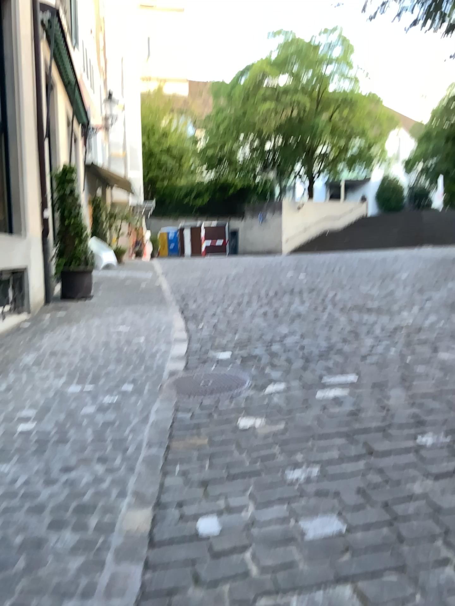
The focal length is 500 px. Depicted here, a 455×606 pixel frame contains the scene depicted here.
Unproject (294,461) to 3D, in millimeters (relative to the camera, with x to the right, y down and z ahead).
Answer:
(369, 907, 2758)

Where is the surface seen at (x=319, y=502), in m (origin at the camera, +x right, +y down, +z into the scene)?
(0.44, 0.96, 2.34)

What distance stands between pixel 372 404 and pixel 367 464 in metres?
0.90

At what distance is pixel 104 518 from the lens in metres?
2.24

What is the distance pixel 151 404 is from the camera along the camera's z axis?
12.2ft

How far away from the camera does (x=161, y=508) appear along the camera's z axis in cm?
233

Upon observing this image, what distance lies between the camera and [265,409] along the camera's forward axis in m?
3.58

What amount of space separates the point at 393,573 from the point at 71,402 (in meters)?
2.55

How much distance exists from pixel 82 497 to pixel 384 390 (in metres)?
2.37

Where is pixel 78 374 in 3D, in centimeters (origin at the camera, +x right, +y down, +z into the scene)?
(-129, 67, 436)

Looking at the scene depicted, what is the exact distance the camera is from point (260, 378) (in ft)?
14.3

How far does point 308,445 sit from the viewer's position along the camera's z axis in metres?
2.96

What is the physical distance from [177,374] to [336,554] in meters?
2.77

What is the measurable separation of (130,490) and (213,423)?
0.95m

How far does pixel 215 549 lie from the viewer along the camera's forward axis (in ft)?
6.64

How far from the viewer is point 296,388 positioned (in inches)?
159

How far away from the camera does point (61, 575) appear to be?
1879 millimetres
